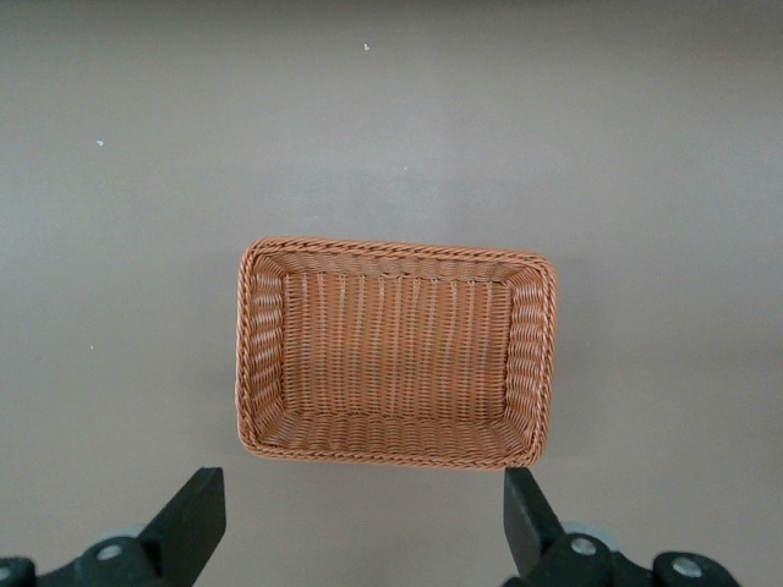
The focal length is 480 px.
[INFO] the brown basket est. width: 23.7 centimeters.
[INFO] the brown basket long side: 33.7 centimeters.
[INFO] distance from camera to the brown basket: 56.8 centimeters.
